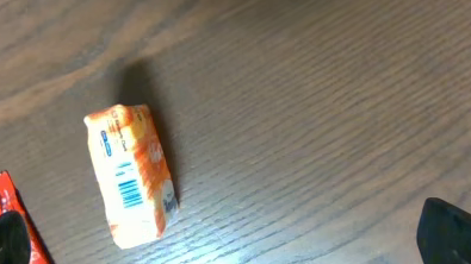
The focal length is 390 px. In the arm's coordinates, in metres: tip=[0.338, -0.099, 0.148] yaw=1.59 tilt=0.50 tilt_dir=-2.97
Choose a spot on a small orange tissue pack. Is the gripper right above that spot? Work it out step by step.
Small orange tissue pack: pixel (131, 170)
Where the gripper would land: (235, 167)
Offset right in the picture ~ -0.052 m
Offset up in the picture ~ 0.003 m
Picture right, in the arm's axes = (cos(yaw), sin(yaw)) = (cos(1.59), sin(1.59)) = (-0.019, 1.000)
Picture up, in the arm's axes = (-sin(yaw), cos(yaw)) = (-1.000, -0.019)
Move = offset right * picture right + offset up * picture up = -0.052 * (-0.019, 1.000) + 0.003 * (-1.000, -0.019) = (-0.002, -0.052) m
New position = tip + move = (0.338, -0.099) + (-0.002, -0.052) = (0.336, -0.151) m
Length of the move = sqrt((-0.002)**2 + (-0.052)**2) = 0.052 m
Lined up (within 0.02 m)? 0.052 >= 0.02, so no
